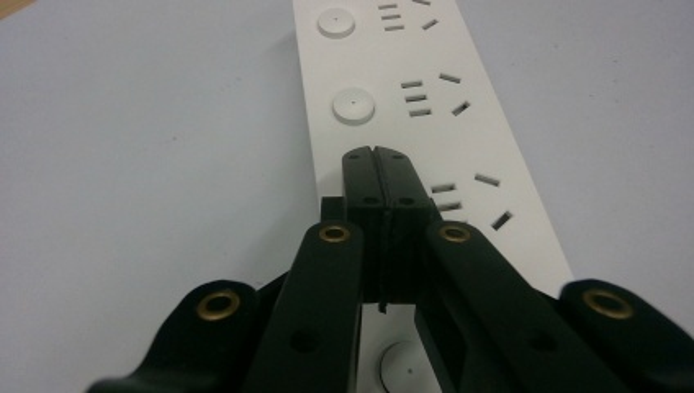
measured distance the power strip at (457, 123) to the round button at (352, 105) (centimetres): 4
